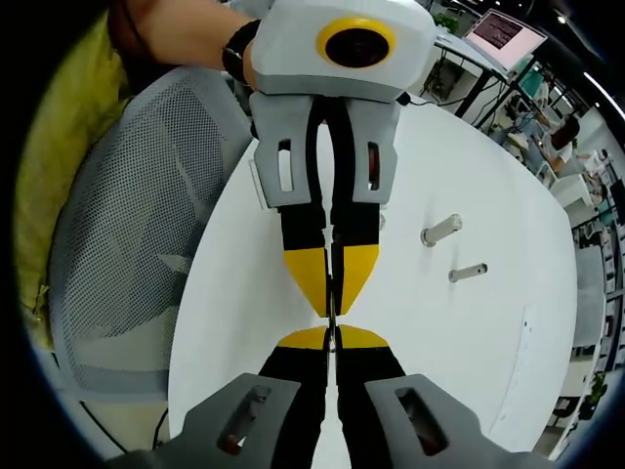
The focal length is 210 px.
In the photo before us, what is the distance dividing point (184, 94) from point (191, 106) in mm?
23

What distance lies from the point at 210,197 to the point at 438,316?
0.358 metres

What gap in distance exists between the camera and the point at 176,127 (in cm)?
17.7

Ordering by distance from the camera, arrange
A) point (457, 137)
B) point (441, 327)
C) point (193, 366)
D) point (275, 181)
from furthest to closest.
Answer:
point (457, 137) > point (441, 327) > point (193, 366) > point (275, 181)

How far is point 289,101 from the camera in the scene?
0.088 metres

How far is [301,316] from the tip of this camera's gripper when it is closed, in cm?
9.6

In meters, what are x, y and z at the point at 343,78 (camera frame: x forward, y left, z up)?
(0.073, -0.008, 0.070)

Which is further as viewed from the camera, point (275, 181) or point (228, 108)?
point (228, 108)

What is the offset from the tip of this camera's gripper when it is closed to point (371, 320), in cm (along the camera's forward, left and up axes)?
(9.5, -4.9, -3.5)

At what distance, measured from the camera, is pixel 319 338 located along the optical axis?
9.0 centimetres

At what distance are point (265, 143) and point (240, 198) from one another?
174 mm

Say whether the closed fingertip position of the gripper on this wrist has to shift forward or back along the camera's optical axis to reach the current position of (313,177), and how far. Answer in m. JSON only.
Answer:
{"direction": "back", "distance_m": 0.019}

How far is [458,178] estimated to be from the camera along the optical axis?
0.315 m

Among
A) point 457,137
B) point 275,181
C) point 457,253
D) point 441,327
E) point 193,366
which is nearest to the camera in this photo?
point 275,181

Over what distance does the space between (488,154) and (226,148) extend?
57.2 cm

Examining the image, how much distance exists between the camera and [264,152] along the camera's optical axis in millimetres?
93

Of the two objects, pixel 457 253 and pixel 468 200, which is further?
pixel 468 200

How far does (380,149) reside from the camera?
10.3cm

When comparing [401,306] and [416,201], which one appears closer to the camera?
[401,306]

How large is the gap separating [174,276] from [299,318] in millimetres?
177

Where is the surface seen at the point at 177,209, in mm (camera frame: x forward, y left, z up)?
(213, 188, 34)

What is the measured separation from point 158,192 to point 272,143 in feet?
0.628

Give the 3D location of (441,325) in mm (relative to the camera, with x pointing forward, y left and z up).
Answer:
(227, -156, -120)

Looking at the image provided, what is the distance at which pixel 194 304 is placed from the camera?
198 mm

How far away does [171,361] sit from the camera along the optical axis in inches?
6.59

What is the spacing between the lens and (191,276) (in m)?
0.209

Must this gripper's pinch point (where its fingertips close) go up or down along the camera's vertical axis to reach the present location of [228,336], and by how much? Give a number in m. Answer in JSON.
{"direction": "down", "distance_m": 0.050}
